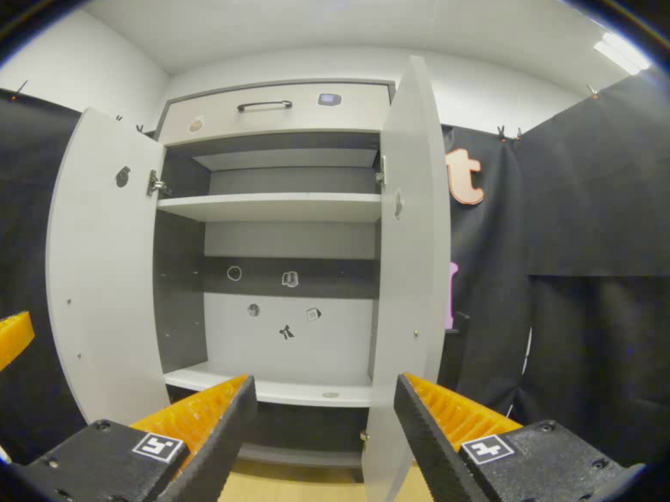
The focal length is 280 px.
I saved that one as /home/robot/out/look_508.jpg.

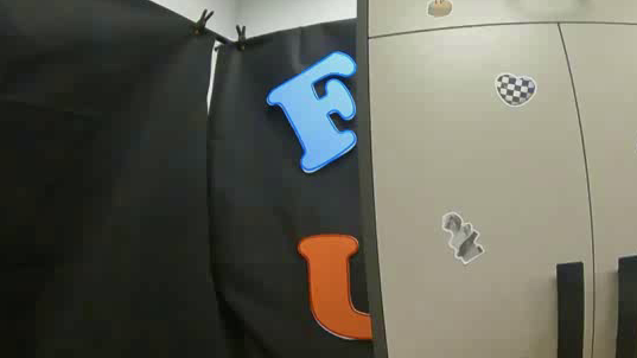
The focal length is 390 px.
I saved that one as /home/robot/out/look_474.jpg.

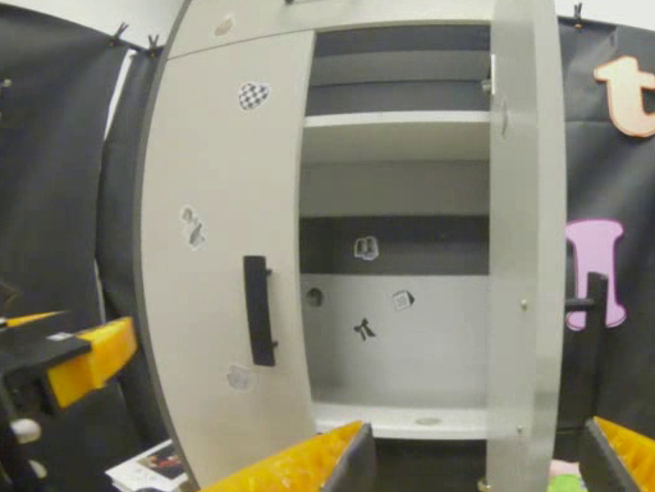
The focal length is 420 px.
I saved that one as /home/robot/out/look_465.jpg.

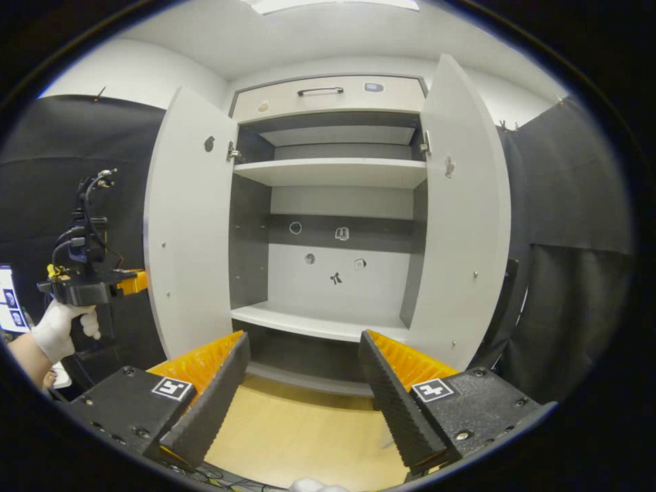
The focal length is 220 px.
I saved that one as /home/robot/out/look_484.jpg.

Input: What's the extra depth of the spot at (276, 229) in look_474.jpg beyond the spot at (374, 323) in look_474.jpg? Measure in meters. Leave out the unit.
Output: 0.555
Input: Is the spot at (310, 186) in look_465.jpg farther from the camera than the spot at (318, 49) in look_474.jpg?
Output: No.
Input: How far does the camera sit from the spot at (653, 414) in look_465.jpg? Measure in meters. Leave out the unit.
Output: 0.515
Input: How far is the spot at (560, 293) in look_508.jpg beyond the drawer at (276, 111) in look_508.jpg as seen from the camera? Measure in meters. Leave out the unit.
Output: 0.140
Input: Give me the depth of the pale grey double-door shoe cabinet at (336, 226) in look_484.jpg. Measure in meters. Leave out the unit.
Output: 0.687
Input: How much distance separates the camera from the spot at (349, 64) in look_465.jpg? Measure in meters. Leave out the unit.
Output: 0.576
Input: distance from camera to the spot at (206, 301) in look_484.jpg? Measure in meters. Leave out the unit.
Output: 0.410
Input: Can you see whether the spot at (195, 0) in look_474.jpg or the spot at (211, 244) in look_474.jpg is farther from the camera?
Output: spot at (195, 0) in look_474.jpg
